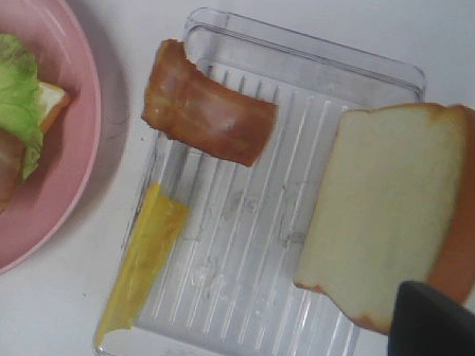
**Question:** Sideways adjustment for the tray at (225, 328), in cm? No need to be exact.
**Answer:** Right by 2 cm.

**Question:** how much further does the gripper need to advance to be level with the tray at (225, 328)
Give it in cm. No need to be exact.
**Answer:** 17 cm.

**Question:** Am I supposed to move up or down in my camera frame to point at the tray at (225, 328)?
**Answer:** Down.

